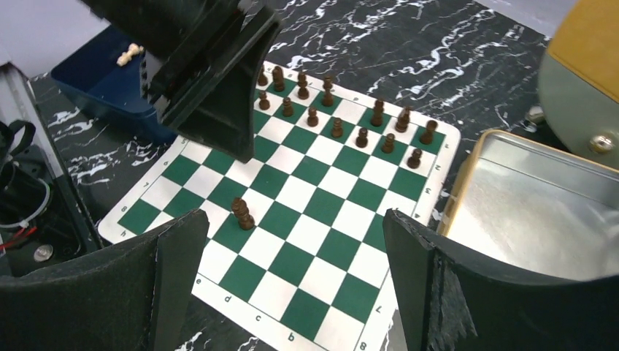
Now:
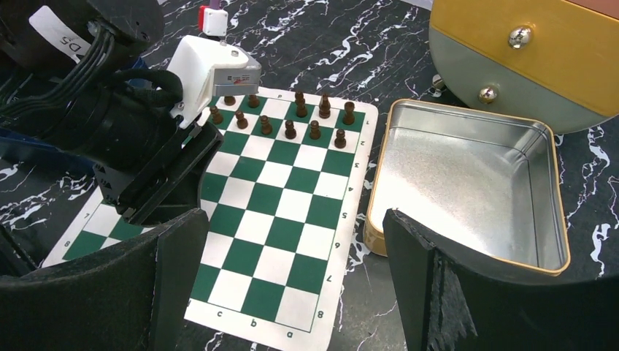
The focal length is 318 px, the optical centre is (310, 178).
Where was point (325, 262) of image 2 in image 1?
[377, 289]
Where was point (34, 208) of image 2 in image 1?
[100, 167]
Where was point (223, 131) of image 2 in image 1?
[290, 126]
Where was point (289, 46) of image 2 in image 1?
[373, 47]
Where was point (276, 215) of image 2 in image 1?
[333, 226]
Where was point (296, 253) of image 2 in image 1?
[348, 272]
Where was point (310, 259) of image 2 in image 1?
[361, 283]
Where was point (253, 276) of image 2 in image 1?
[299, 287]
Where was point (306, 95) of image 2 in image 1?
[386, 104]
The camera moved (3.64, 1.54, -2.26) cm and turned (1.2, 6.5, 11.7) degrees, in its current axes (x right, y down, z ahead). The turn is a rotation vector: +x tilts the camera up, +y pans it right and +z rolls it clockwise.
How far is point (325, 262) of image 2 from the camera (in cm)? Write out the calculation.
In image 1: (377, 289)
Lens distortion: small
Corrected for the turn = (377, 289) rotated by (-1.2, -6.5, -11.7) degrees = (362, 282)
Shift in x = 362 - 325 = 37 px
Pixels from centre = 362 - 310 = 52 px
Depth = (focal length × move right - pixels from centre × move ahead) / shift = (318 × 3.64 - 52 × (-2.26)) / 37 = (1157.52 - (-117.52)) / 37 = 1275.04 / 37 = 34.5 cm
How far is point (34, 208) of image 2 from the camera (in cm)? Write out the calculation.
In image 1: (100, 167)
Lens distortion: small
Corrected for the turn = (100, 167) rotated by (-1.2, -6.5, -11.7) degrees = (47, 223)
Shift in y = 223 - 208 = 15 px
Pixels from centre = 223 - 178 = 45 px
Depth = (focal length × move down - pixels from centre × move ahead) / shift = (318 × 1.54 - 45 × (-2.26)) / 15 = (489.72 - (-101.7)) / 15 = 591.42 / 15 = 39.4 cm
